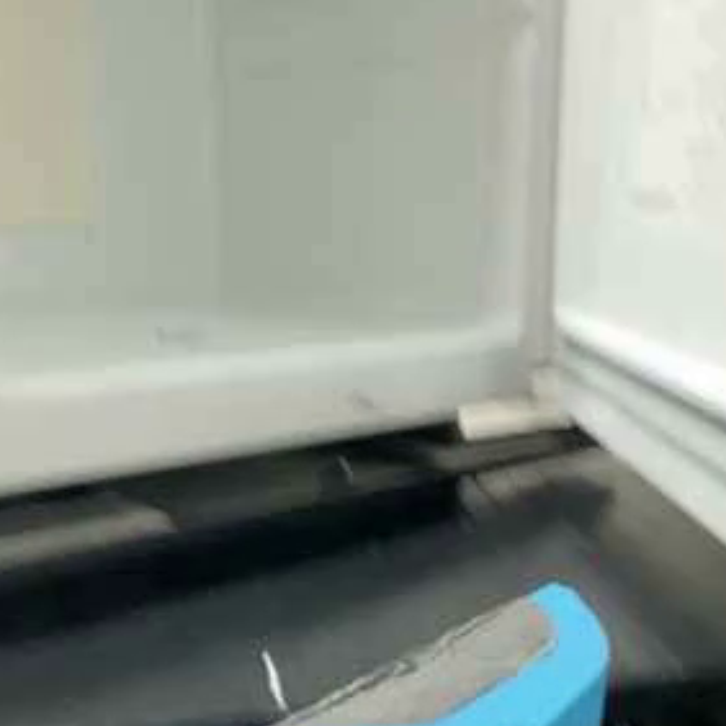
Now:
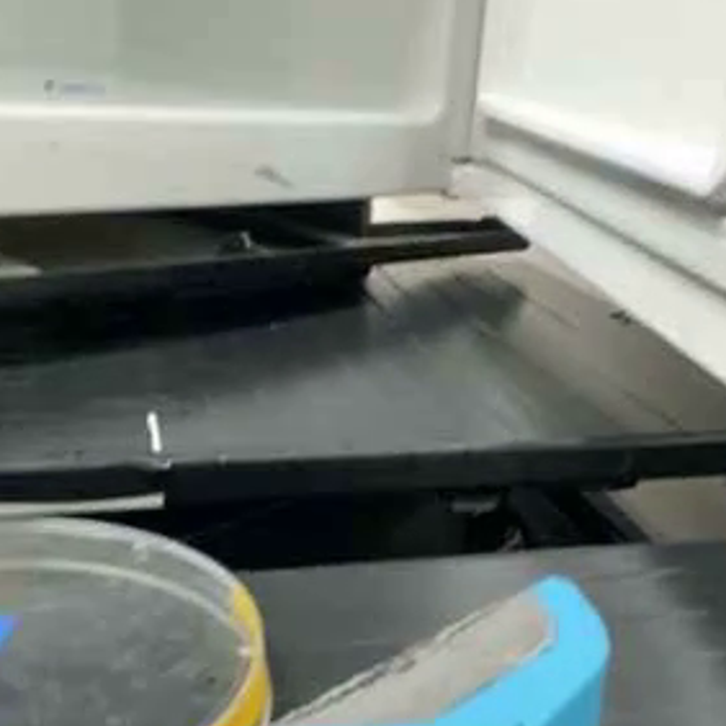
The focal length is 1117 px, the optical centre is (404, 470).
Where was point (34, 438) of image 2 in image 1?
[163, 693]
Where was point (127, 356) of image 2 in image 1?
[242, 594]
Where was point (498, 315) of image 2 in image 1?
[591, 520]
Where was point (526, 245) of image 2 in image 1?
[611, 455]
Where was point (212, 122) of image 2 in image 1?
[311, 363]
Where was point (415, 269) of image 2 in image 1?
[506, 475]
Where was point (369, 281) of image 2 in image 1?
[462, 491]
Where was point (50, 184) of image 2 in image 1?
[167, 435]
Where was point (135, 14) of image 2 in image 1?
[232, 247]
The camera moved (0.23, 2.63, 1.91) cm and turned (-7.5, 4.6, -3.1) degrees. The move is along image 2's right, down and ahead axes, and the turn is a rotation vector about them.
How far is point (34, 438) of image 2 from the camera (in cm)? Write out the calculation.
Same point in image 1: (163, 693)
Lens distortion: small
With the camera's turn undone = (163, 693) rotated by (7.5, -4.6, 3.1) degrees = (64, 531)
Disparity in y = 531 - 438 = 93 px
Pixels from centre = 531 - 470 = 61 px
Depth = (focal length * move down - pixels from centre * move ahead) / disparity = (1117 * 2.63 - 61 * 1.91) / 93 = (2937.71 - 116.51) / 93 = 2821.2 / 93 = 30.3 cm
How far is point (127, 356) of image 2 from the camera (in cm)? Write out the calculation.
Same point in image 1: (242, 594)
Lens distortion: small
With the camera's turn undone = (242, 594) rotated by (7.5, -4.6, 3.1) degrees = (148, 437)
Disparity in y = 437 - 356 = 81 px
Pixels from centre = 437 - 470 = -33 px
Depth = (focal length * move down - pixels from centre * move ahead) / disparity = (1117 * 2.63 - (-33) * 1.91) / 81 = (2937.71 - (-63.03)) / 81 = 3000.74 / 81 = 37.0 cm
